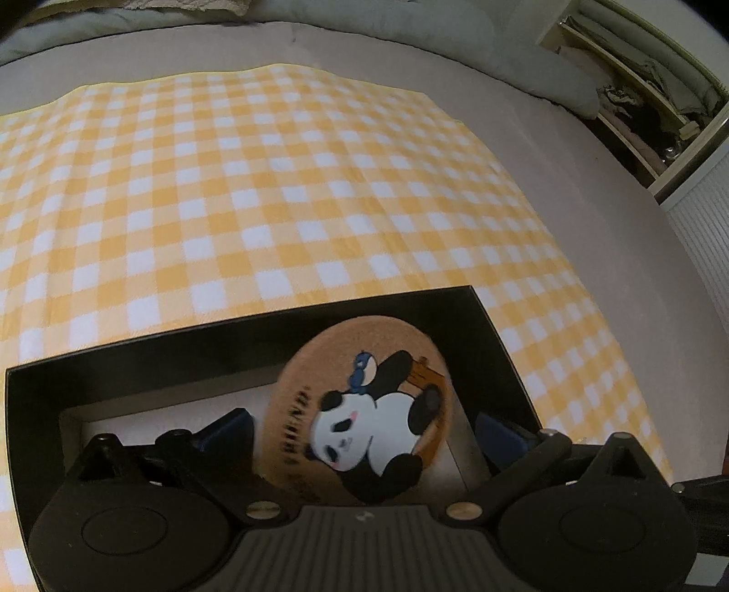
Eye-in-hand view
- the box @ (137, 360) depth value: 10.1 cm
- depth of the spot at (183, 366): 11.6 cm
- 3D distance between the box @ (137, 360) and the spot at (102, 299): 9.6 cm
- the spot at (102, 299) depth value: 15.6 cm
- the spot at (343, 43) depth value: 50.4 cm
